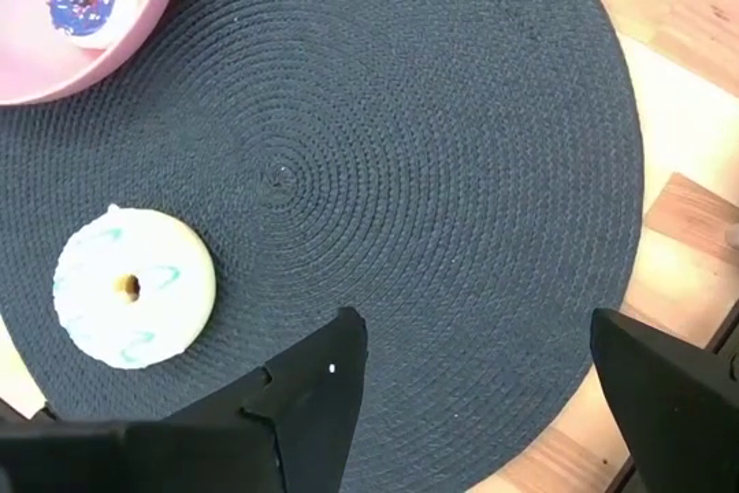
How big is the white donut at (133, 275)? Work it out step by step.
Real size ≈ 8.2 cm
Edge pixels: (61, 251), (205, 323)
Size in pixels = √((205 - 61)² + (323 - 251)²) = 161 px
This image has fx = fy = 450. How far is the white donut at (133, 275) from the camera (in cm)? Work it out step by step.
Distance = focal length · real size / size in pixels = 450 · 8.2 / 161 = 22.9 cm
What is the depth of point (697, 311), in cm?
21.6
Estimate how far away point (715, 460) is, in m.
0.066
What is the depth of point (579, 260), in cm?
22.1
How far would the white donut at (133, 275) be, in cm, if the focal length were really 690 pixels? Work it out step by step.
Distance = focal length · real size / size in pixels = 690 · 8.2 / 161 = 35.1 cm
